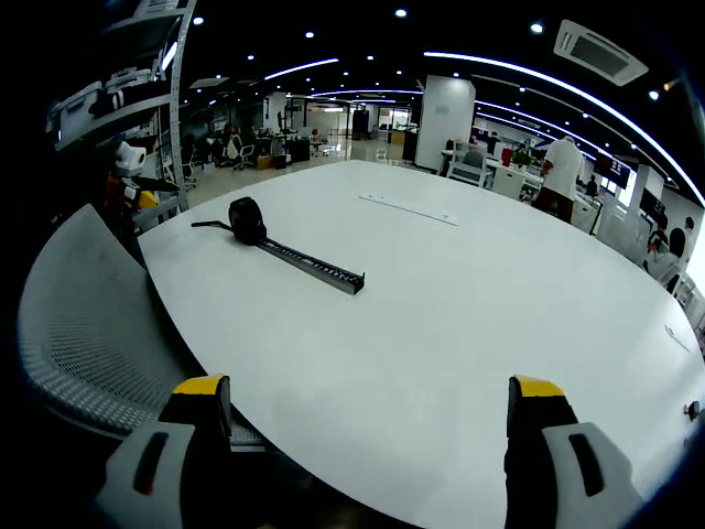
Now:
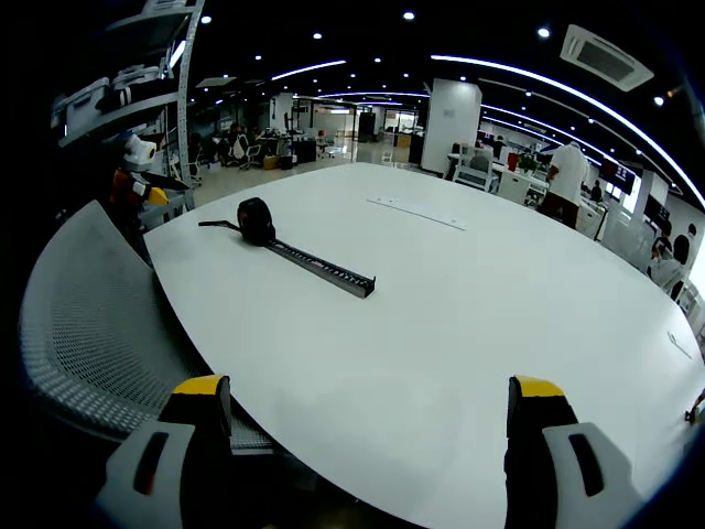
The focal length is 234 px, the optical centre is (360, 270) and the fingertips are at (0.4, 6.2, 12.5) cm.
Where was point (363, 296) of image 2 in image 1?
[353, 293]
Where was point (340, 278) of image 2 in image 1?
[330, 275]
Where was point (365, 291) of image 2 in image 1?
[354, 288]
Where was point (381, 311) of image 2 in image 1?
[373, 309]
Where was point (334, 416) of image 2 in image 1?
[327, 415]
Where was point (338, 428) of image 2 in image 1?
[331, 427]
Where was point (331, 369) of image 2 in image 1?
[322, 368]
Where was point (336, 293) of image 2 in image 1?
[327, 291]
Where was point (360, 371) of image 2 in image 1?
[352, 370]
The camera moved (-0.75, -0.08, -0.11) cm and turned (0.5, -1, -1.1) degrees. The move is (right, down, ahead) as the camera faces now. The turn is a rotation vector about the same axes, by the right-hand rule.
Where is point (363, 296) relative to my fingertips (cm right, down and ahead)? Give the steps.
In image 1: (353, 293)
Lens distortion: small
Corrected for the turn = (353, 293) rotated by (-0.5, 1, 1.1) degrees = (357, 295)
Shift in x = 357 − 363 = -6 px, too small to triangulate
Estimated depth ≈ 33.4 cm
Right of the camera = (x − centre x) × depth ÷ focal length = (363 − 360) × 33.4 ÷ 234 = 0.4 cm
Down from the camera = (y − centre y) × depth ÷ focal length = (296 − 270) × 33.4 ÷ 234 = 3.7 cm
Offset = (right, down, depth) − fingertips = (0.4, 3.7, 33.4) − (0.4, 6.2, 12.5) = (0.0, -2.5, 20.9) cm
Between the fingers? no
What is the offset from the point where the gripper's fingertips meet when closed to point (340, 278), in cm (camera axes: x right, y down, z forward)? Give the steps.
In image 1: (330, 275)
Lens distortion: small
Corrected for the turn = (330, 275) rotated by (-0.5, 1, 1.1) degrees = (334, 276)
Shift in x = 334 − 340 = -6 px, too small to triangulate
Estimated depth ≈ 34.9 cm
Right of the camera = (x − centre x) × depth ÷ focal length = (340 − 360) × 34.9 ÷ 234 = -3.0 cm
Down from the camera = (y − centre y) × depth ÷ focal length = (278 − 270) × 34.9 ÷ 234 = 1.2 cm
Offset = (right, down, depth) − fingertips = (-3.0, 1.2, 34.9) − (0.4, 6.2, 12.5) = (-3.4, -5.0, 22.4) cm
Between the fingers? no
